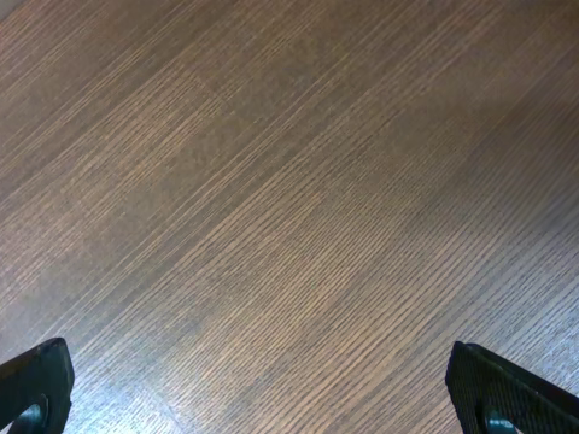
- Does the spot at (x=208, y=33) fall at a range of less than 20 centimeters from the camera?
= no
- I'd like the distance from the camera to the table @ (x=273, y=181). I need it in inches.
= 10.4
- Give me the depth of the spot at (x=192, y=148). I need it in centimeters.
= 27.1
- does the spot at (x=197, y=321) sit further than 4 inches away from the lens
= yes
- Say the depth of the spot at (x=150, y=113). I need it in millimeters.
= 277
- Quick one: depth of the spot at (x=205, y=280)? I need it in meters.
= 0.256
